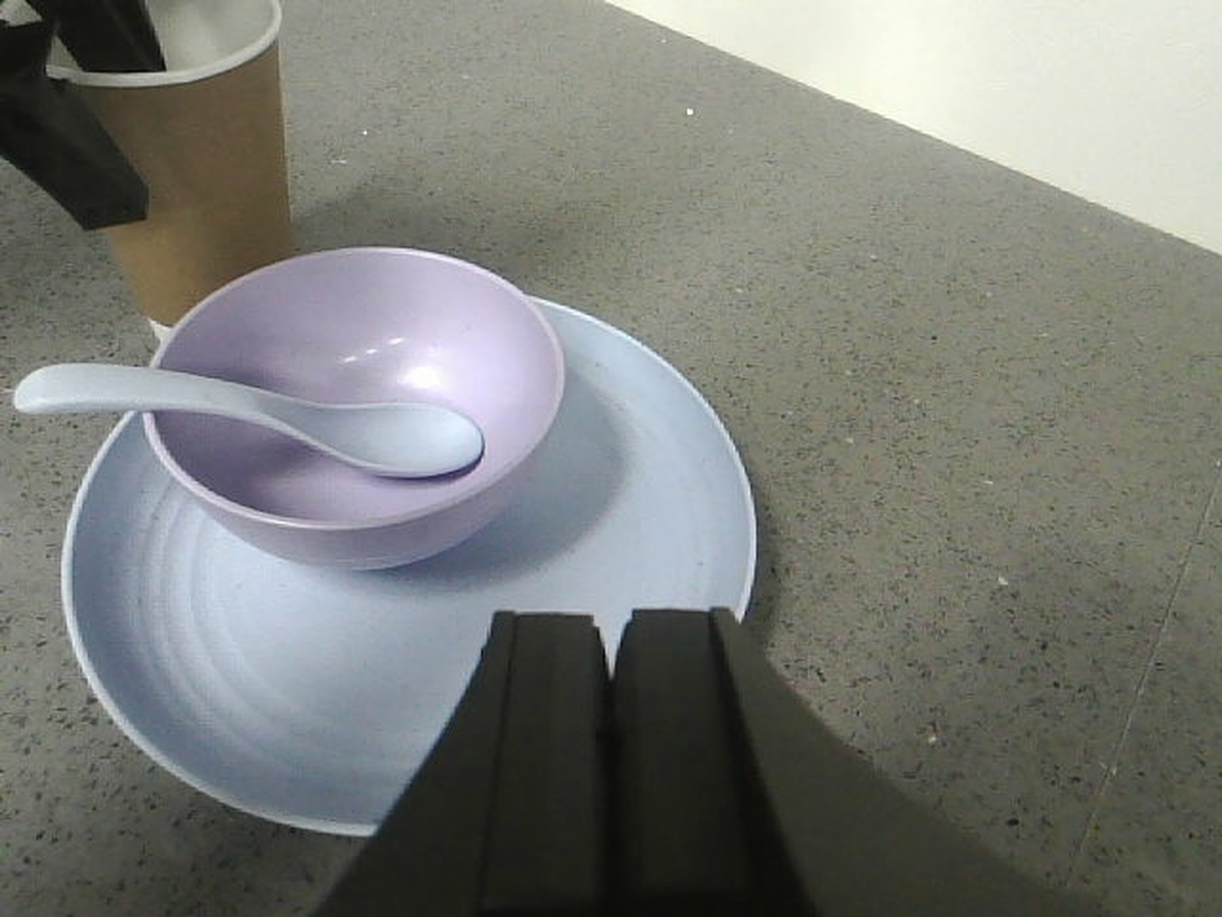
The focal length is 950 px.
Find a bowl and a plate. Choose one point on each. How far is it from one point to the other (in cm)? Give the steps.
Bowl: at (350, 323), depth ≈ 36.8 cm
Plate: at (294, 688), depth ≈ 28.9 cm
Gap across the image ≈ 12.0 cm
Depth gap = 36.8 - 28.9 = 7.9 cm
Straight-line distance = √(gap across the image² + depth gap²) = √(12.0² + 7.9²) = 14.4 cm
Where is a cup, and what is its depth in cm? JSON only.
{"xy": [197, 125], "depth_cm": 31.1}
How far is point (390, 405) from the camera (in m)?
0.361
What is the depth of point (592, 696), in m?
0.095
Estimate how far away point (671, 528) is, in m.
0.341
